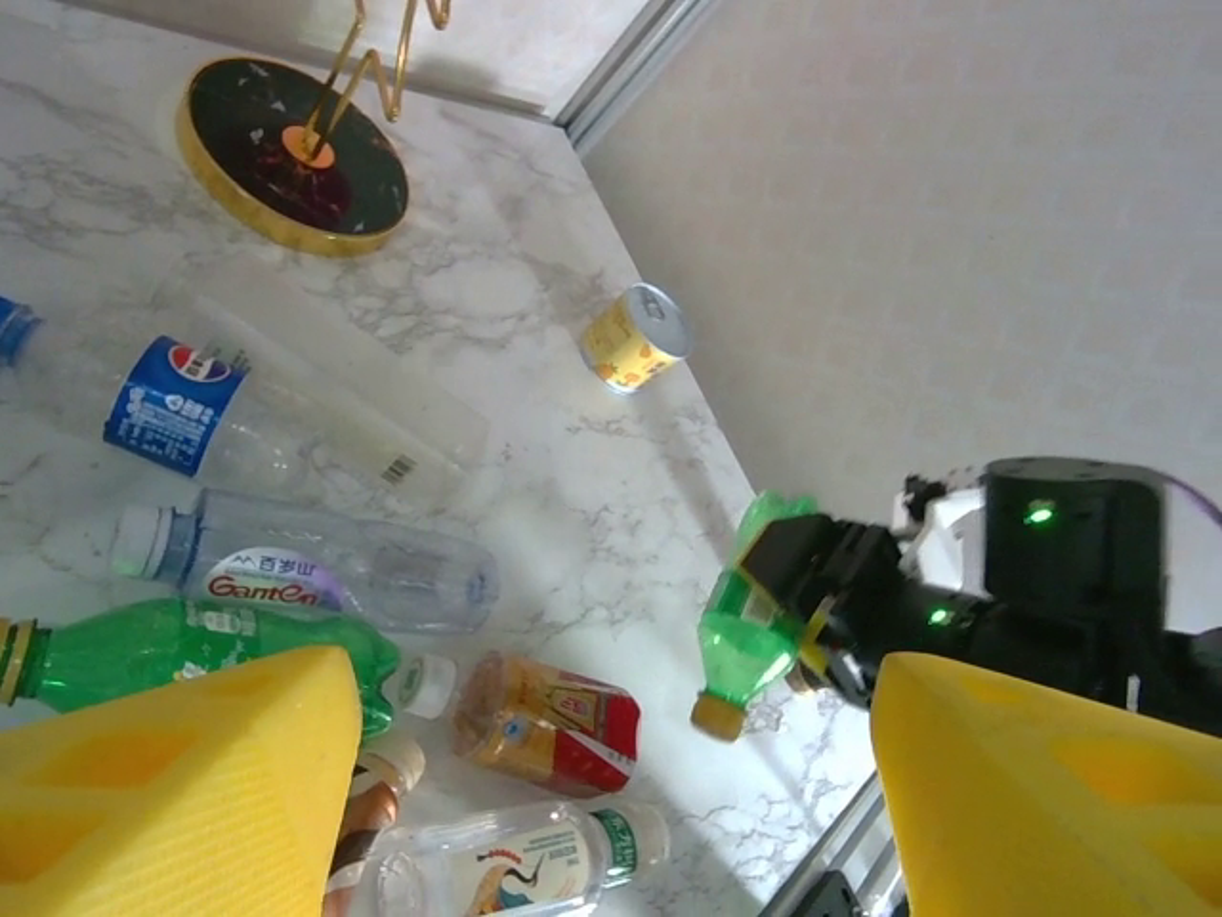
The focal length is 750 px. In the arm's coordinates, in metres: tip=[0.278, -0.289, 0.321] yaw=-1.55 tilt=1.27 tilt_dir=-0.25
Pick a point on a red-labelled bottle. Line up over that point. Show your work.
Red-labelled bottle: at (548, 721)
Going straight down, the gripper lands at: (101, 902)
Error right in the picture ≈ 0.164 m
Error up in the picture ≈ 0.092 m
Picture right, in the arm's axes = (cos(yaw), sin(yaw)) = (cos(-1.55), sin(-1.55)) = (0.021, -1.000)
Picture up, in the arm's axes = (-sin(yaw), cos(yaw)) = (1.000, 0.021)
Move = error right × picture right + error up × picture up = 0.164 × (0.021, -1.000) + 0.092 × (1.000, 0.021) = (0.095, -0.162) m
Target = tip + move = (0.278, -0.289) + (0.095, -0.162) = (0.373, -0.451) m
Length of the move = √(0.095² + (-0.162)²) = 0.188 m
Lined up before moving (within 0.02 m)? 0.188 ≥ 0.02, so no
